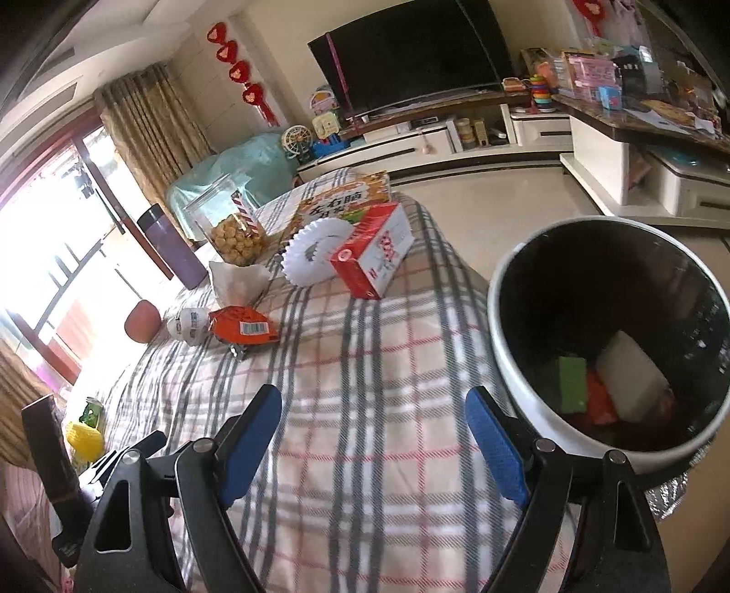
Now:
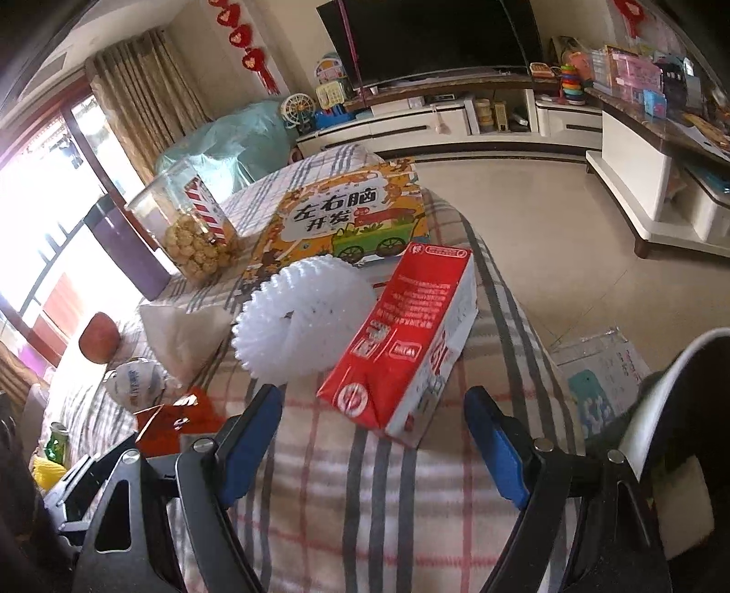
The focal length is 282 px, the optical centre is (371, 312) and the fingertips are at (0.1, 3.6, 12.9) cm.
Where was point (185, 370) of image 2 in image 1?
[239, 301]
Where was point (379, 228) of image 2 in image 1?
[362, 210]
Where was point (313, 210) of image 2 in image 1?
[322, 208]
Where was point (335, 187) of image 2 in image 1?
[335, 194]
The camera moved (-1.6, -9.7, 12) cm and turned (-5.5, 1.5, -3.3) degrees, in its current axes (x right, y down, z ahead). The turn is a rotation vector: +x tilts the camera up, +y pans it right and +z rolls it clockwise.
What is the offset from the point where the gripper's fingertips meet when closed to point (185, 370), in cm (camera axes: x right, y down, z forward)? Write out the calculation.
Match in image 1: (239, 301)
Lens distortion: too large to triangulate
Depth ~ 18.6 cm
Right of the camera ~ -14.9 cm
Down from the camera ~ 4.6 cm
From the fingertips = (right, down, depth) - fingertips = (-14.9, 4.6, 18.6) - (0.1, 3.6, 12.9) = (-15.0, 1.0, 5.7) cm
Between the fingers? no
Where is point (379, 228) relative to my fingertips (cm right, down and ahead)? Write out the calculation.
Match in image 1: (362, 210)
Lens distortion: too large to triangulate
Depth ~ 20.3 cm
Right of the camera ~ 0.6 cm
Down from the camera ~ -6.2 cm
From the fingertips = (right, down, depth) - fingertips = (0.6, -6.2, 20.3) - (0.1, 3.6, 12.9) = (0.5, -9.8, 7.4) cm
Between the fingers? no
